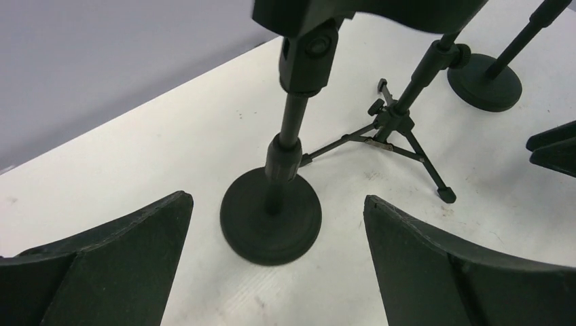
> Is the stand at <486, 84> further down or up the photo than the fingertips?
up
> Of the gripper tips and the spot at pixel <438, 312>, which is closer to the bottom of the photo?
the spot at pixel <438, 312>
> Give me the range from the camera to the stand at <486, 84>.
approx. 43.8cm
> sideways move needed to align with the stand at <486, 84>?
30.4cm to the right
